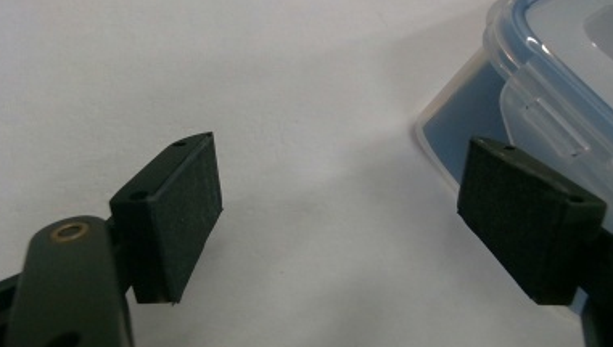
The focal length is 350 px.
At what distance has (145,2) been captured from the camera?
0.498ft

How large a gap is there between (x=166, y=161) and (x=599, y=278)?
9.6 centimetres

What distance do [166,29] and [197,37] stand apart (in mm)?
13

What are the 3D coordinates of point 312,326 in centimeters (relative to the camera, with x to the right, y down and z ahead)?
(0.2, 5.0, 11.4)

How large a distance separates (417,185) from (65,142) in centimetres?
13.4

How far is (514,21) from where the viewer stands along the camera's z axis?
103 millimetres

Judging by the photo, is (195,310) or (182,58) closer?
(195,310)

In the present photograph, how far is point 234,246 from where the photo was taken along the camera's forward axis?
118 millimetres

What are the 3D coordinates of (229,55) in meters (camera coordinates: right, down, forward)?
(-0.034, -0.052, 0.153)

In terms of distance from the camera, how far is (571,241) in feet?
0.233

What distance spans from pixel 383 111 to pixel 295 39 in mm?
56

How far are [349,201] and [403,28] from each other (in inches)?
4.72

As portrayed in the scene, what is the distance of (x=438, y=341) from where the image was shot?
124 mm

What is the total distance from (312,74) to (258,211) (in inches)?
2.84

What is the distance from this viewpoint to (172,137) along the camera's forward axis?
129 millimetres

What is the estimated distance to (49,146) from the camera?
0.380ft

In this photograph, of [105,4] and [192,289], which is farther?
[105,4]

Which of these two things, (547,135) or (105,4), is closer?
(547,135)

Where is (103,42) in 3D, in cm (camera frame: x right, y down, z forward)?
(-8.0, -5.2, 13.8)

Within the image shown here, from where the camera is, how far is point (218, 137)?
0.135m

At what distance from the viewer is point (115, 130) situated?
12.4 cm
